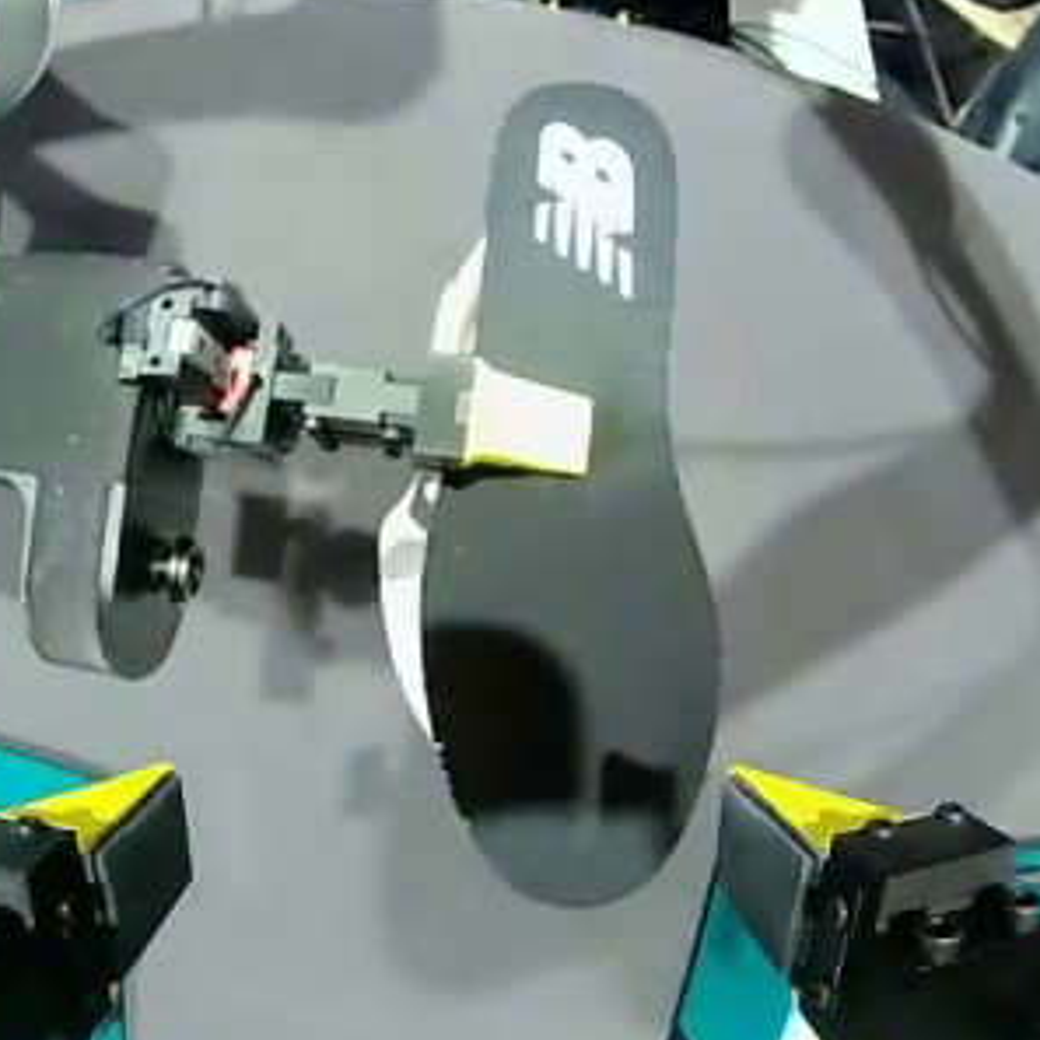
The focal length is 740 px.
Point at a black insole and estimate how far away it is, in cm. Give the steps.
Position in the image: (569, 604)
Edges: (442, 503), (676, 489)
Size in pixels = sqrt((676 - 442)^2 + (503 - 489)^2) = 234 px
Actual size ≈ 6.7 cm
Distance from the camera = focal length * actual size / size in pixels = 740 * 6.7 / 234 = 21.2 cm
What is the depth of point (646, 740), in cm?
20.9
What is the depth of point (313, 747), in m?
0.43
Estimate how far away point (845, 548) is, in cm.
46.8
